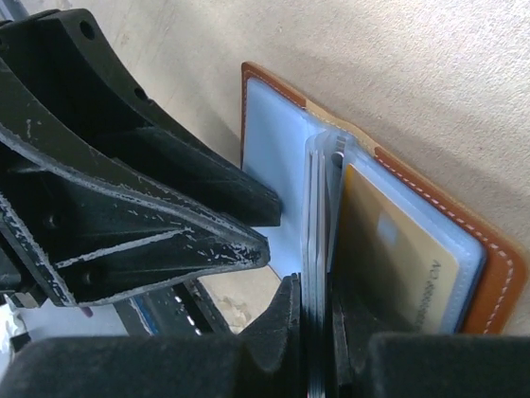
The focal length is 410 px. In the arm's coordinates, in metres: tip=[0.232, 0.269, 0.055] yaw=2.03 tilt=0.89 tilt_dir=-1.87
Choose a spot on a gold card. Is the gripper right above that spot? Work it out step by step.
Gold card: pixel (393, 265)
Where the gripper would land: (385, 237)
Offset right in the picture ~ 0.028 m
Offset up in the picture ~ 0.007 m (measured parallel to the ground, though from here the point appears below the landing spot)
Picture right, in the arm's axes = (cos(yaw), sin(yaw)) = (cos(2.03), sin(2.03)) = (-0.443, 0.896)
Picture up, in the arm's axes = (-sin(yaw), cos(yaw)) = (-0.896, -0.443)
Move = offset right * picture right + offset up * picture up = 0.028 * (-0.443, 0.896) + 0.007 * (-0.896, -0.443) = (-0.019, 0.022) m
New position = tip + move = (0.232, 0.269) + (-0.019, 0.022) = (0.213, 0.291) m
Length of the move = sqrt((-0.019)**2 + 0.022**2) = 0.029 m
Lined up (within 0.02 m)? 0.029 >= 0.02, so no
